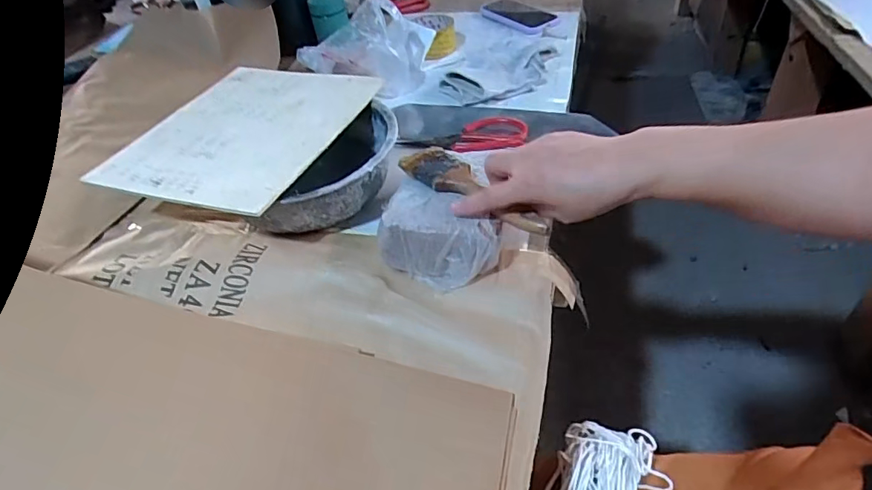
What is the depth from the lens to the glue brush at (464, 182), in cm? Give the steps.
Edge pixels: (409, 154), (548, 233)
Physical size across the line of sight: about 15.3 cm
Size in the image = sqrt((548 - 409)^2 + (233 - 154)^2) = 160 px
Focal length: about 500 px
Depth = focal length * physical size / size in the image = 500 * 15.3 / 160 = 47.8 cm
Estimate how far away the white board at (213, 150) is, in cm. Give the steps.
Edge pixels: (81, 181), (380, 81)
Physical size across the line of sight: about 37.3 cm
Size in the image = sqrt((380 - 81)^2 + (181 - 81)^2) = 315 px
Depth = focal length * physical size / size in the image = 500 * 37.3 / 315 = 59.2 cm
